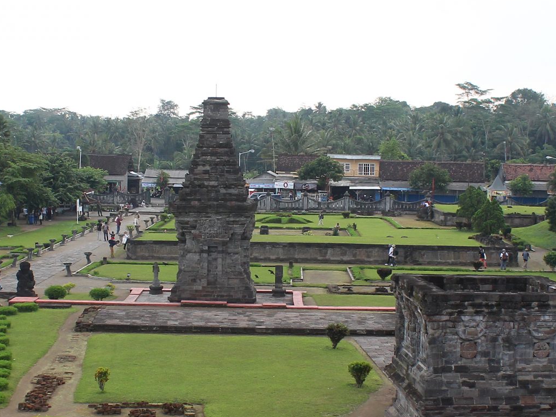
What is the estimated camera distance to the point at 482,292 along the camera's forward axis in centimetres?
1520

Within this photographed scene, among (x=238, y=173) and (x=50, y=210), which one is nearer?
(x=238, y=173)

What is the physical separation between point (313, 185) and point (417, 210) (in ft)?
37.1

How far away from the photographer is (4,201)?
4988 cm

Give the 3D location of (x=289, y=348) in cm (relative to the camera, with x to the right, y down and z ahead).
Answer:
(30, 396, 2363)

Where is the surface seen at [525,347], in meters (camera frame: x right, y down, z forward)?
(4.33, 2.45, 14.95)

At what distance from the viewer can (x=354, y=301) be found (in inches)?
1273

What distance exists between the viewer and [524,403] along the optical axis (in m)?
15.0

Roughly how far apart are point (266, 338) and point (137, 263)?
671 inches

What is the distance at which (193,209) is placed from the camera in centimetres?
2953

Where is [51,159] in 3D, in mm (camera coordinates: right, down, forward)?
(-16954, -3673, 62435)

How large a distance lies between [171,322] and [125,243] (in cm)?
2022

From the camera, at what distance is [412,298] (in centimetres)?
1551

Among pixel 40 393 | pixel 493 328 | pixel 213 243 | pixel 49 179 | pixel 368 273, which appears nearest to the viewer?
pixel 493 328

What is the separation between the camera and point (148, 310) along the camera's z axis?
2810 centimetres

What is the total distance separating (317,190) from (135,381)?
58.4 meters

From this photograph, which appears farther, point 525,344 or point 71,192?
point 71,192

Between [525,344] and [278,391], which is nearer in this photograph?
[525,344]

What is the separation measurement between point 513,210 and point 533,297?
55512 millimetres

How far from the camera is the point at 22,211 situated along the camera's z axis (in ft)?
196

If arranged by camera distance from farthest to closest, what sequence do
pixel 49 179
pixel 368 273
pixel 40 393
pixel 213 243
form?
pixel 49 179, pixel 368 273, pixel 213 243, pixel 40 393

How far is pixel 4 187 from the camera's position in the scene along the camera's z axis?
53.3m

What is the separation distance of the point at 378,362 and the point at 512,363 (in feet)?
24.9
